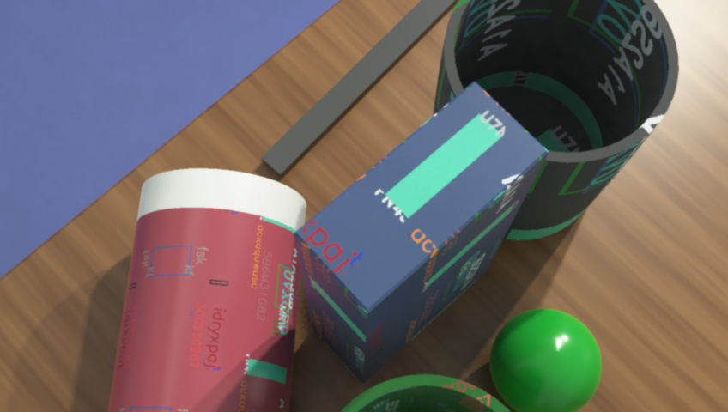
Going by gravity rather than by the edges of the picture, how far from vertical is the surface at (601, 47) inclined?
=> 1 degree
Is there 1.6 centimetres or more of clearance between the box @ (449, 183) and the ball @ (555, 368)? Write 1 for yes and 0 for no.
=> 1
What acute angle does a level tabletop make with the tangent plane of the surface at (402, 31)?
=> 0 degrees
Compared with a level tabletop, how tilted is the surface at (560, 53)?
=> 88 degrees
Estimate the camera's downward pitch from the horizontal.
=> 71 degrees
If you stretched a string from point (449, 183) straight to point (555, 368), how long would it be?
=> 10.9 centimetres
